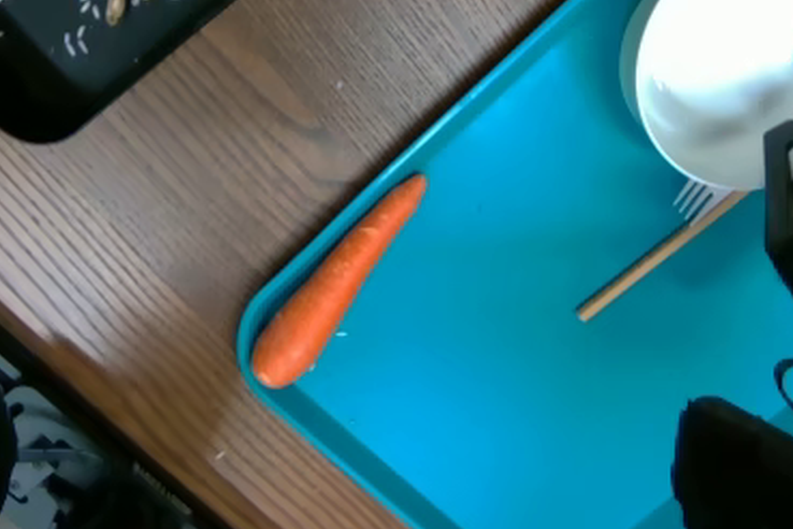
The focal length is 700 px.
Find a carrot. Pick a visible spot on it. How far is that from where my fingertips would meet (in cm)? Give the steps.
Where the fingertips would meet: pixel (340, 423), depth ≈ 9.5 cm
Carrot: pixel (289, 347), depth ≈ 36.0 cm
Forward = object depth − fingertip depth = 36.0 − 9.5 = 26.5 cm
Right of the fingertips ≈ -2.9 cm
Down from the fingertips ≈ 5.4 cm
Straight-line distance = √(forward² + right² + down²) = √(26.5² + (-2.9)² + 5.4²) = 27.2 cm
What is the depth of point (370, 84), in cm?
35.4
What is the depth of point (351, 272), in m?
0.358
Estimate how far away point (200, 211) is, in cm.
36.5
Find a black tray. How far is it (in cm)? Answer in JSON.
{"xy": [35, 87], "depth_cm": 34.2}
